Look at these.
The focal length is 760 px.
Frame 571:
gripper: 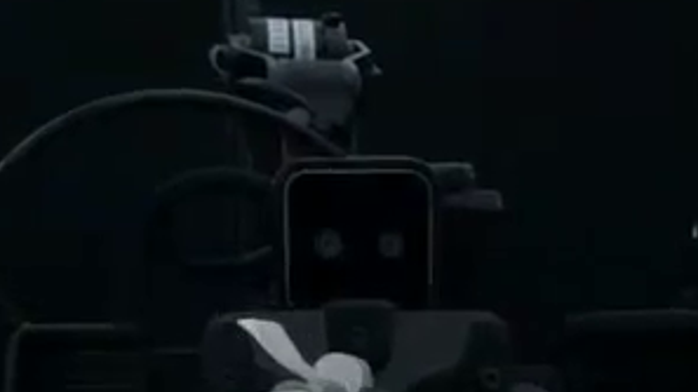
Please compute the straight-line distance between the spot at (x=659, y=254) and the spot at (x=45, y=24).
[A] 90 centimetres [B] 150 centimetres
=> [A] 90 centimetres
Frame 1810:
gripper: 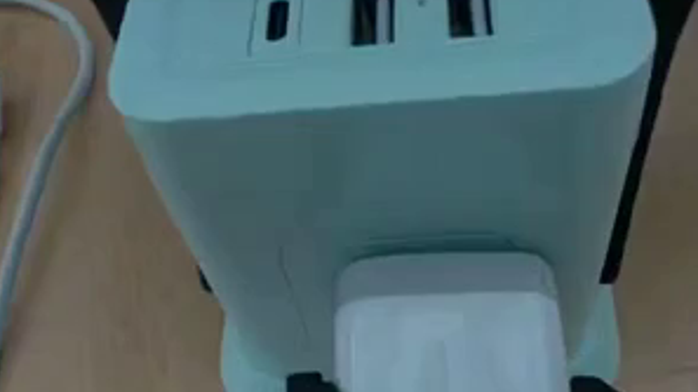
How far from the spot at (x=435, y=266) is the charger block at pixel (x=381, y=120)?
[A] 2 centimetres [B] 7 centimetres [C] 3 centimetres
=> [C] 3 centimetres
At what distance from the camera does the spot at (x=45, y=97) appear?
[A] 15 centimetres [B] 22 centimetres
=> [B] 22 centimetres
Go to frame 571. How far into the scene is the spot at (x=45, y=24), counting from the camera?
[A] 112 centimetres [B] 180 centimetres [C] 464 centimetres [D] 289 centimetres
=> [A] 112 centimetres
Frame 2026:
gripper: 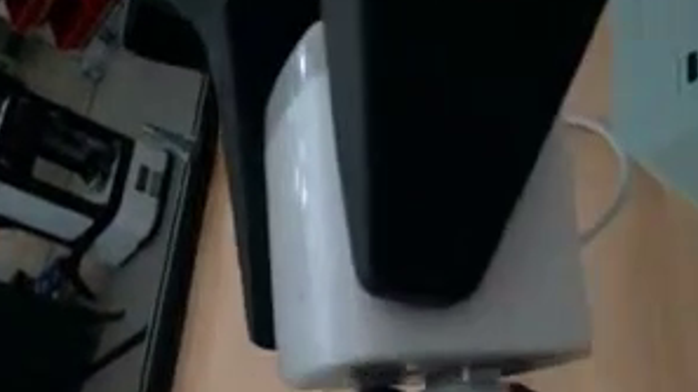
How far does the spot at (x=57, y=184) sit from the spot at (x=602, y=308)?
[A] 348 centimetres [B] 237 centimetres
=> [A] 348 centimetres
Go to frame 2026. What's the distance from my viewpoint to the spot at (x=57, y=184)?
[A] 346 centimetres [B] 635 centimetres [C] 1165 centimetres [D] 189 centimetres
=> [A] 346 centimetres
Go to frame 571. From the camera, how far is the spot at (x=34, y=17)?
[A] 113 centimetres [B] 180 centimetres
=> [A] 113 centimetres
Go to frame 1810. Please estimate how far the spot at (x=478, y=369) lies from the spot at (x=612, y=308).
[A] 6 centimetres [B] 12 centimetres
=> [A] 6 centimetres
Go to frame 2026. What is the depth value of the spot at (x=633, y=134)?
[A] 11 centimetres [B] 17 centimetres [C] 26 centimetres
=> [B] 17 centimetres
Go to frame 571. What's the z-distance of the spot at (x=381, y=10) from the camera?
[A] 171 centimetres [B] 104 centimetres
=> [B] 104 centimetres
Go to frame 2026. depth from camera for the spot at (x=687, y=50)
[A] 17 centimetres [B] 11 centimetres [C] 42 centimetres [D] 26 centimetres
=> [A] 17 centimetres
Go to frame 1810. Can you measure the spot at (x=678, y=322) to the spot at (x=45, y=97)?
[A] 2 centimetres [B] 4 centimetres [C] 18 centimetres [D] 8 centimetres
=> [C] 18 centimetres
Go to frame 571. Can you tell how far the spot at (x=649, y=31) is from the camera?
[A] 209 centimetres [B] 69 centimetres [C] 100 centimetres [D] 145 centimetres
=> [C] 100 centimetres
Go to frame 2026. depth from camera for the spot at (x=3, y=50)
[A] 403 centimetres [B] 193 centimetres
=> [A] 403 centimetres
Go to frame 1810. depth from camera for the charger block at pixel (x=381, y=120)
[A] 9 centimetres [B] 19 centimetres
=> [A] 9 centimetres
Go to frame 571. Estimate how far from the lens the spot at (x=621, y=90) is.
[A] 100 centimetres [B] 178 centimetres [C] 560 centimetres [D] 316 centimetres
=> [A] 100 centimetres
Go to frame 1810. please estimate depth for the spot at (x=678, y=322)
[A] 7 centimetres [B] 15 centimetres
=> [B] 15 centimetres
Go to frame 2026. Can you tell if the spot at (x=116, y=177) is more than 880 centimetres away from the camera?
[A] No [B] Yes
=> [A] No
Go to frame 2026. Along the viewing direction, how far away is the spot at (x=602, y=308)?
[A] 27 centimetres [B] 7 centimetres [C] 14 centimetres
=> [A] 27 centimetres
